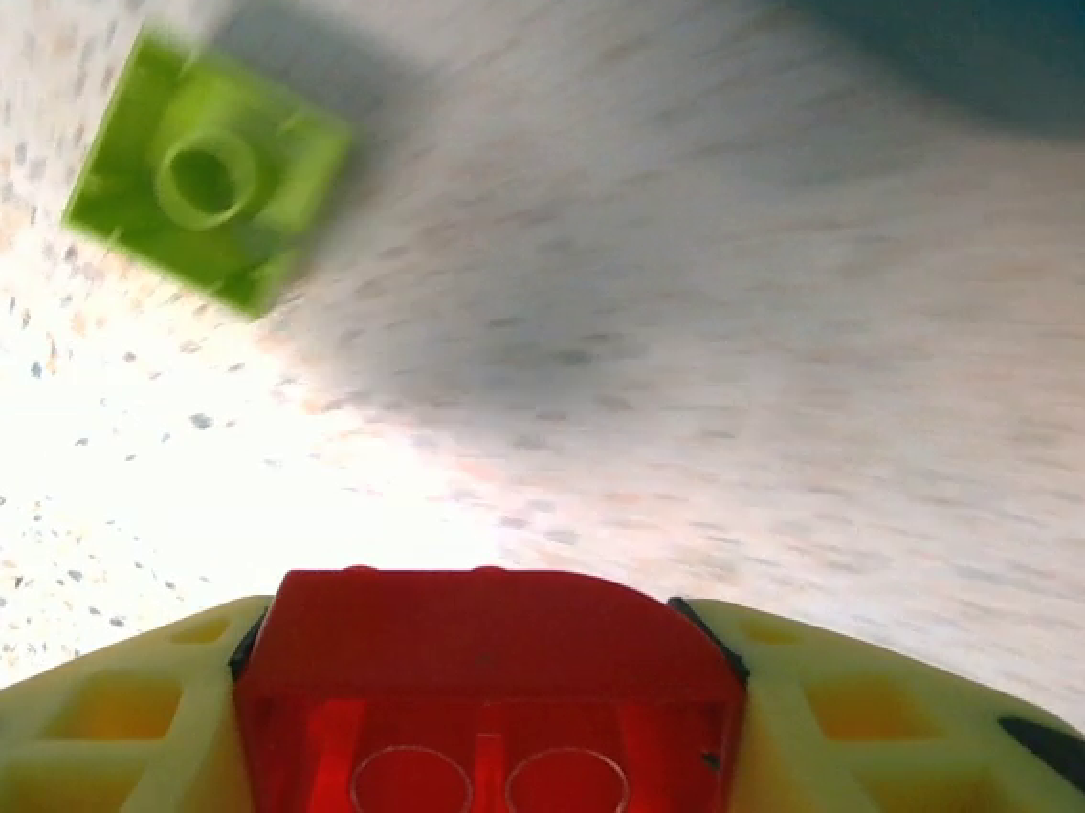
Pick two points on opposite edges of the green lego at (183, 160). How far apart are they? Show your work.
Physical span ≈ 3.3 cm
Endpoints: (103, 120), (312, 224)
Span in pixels = √((312 - 103)² + (224 - 120)²) = 233 px
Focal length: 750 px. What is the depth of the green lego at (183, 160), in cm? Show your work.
Distance from the camera = focal length × physical span / span in pixels = 750 × 3.3 / 233 = 10.6 cm
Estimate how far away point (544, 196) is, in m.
0.132
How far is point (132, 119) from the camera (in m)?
0.107
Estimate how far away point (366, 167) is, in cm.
13.0
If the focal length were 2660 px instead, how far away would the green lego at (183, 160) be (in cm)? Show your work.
Distance from the camera = focal length × physical span / span in pixels = 2660 × 3.3 / 233 = 37.7 cm
